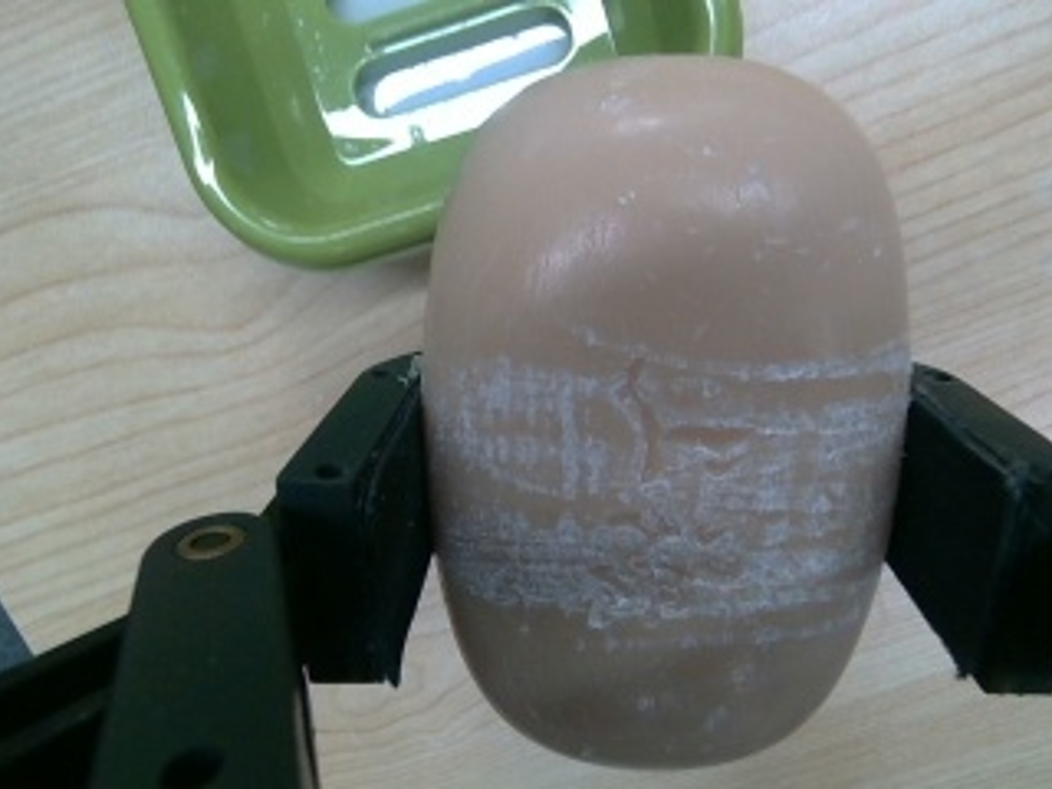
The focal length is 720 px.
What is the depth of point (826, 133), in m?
0.074
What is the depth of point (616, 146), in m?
0.070
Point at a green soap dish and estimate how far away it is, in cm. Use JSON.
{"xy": [330, 93], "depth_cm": 14.3}
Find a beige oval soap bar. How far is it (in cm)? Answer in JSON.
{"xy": [669, 327], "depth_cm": 7.1}
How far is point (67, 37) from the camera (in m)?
0.146
